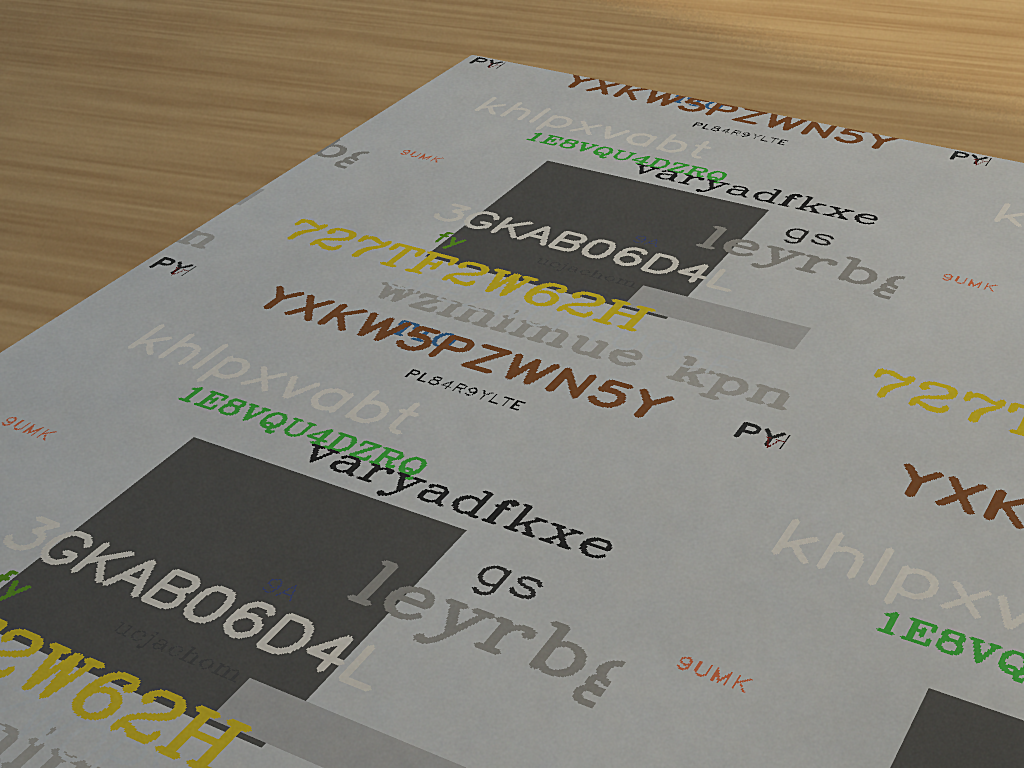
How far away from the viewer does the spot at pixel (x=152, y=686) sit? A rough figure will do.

Estimated at 23 centimetres.

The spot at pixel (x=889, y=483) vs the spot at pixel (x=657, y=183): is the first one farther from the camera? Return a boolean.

false

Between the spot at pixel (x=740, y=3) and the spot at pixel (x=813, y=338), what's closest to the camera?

the spot at pixel (x=813, y=338)

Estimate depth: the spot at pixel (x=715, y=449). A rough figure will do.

The camera is 28 centimetres from the spot at pixel (x=715, y=449).

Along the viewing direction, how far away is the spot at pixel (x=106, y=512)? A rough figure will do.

I'd say 26 centimetres.

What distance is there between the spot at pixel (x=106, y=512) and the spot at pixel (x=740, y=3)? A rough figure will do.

I'd say 28 centimetres.

